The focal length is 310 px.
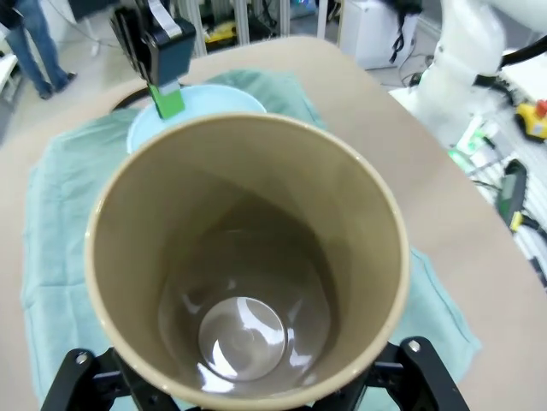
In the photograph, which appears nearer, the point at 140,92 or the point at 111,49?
the point at 140,92

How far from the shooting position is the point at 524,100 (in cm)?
56.8

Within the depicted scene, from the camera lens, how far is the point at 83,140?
320 mm

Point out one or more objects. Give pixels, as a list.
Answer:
- cup (249, 265)

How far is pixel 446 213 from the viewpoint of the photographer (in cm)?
27.6

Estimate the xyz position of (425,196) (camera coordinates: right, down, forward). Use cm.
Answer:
(16.1, -1.6, 28.8)

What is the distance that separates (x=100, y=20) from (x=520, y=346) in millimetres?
4084

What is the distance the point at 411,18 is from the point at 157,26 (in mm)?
1980

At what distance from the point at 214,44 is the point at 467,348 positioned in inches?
79.01

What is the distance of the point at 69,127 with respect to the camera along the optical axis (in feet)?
1.201

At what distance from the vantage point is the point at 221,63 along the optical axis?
1.399 feet

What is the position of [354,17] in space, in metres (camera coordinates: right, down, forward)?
(0.534, -1.191, 1.595)

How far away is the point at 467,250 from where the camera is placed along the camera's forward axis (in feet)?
0.831

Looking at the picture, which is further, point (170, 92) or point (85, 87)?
point (85, 87)

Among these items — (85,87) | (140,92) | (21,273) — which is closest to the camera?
(21,273)

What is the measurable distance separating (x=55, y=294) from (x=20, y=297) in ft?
0.225

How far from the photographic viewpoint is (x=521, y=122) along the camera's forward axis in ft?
1.775

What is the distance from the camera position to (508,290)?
22.7 cm
